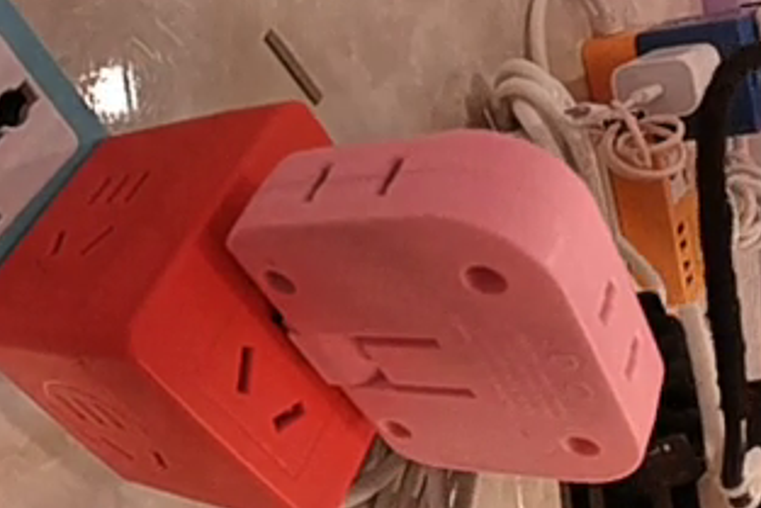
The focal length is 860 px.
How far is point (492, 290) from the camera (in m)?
0.11
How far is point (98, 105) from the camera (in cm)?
22.5
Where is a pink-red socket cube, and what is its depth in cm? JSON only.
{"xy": [443, 273], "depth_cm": 11.4}
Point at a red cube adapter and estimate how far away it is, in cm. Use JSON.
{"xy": [125, 317], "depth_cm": 12.6}
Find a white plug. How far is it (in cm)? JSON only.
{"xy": [681, 71], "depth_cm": 37.3}
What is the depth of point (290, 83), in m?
0.28
